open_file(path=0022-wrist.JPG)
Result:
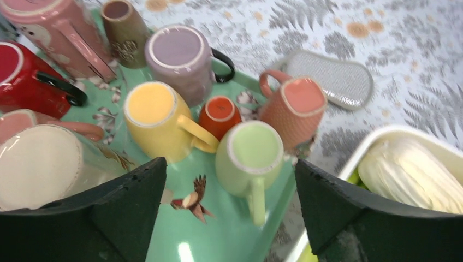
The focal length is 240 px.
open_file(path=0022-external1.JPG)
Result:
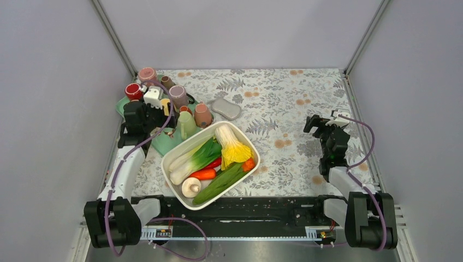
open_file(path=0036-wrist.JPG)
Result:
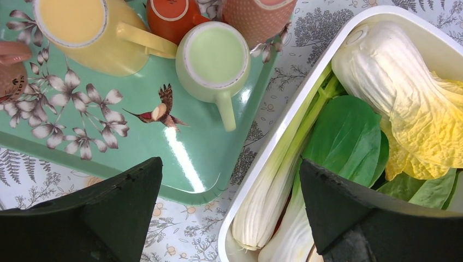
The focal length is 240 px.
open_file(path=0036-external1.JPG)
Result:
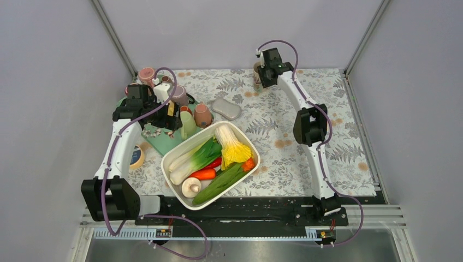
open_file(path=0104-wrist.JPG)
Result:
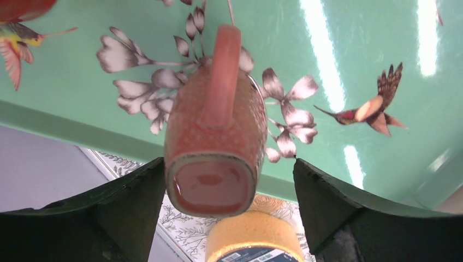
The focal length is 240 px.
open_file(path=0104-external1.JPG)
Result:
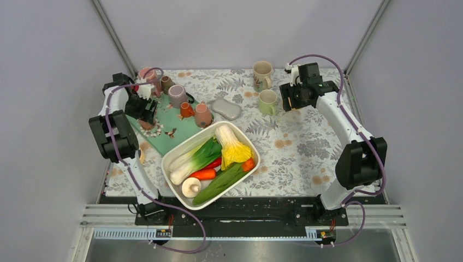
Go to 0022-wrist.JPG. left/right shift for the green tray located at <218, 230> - left by 16mm
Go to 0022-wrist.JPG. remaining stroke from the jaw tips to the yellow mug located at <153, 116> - 88mm
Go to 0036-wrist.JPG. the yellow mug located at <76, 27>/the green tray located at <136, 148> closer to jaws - the yellow mug
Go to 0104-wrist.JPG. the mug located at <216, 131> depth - 109mm
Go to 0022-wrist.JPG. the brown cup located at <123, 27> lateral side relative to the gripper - left
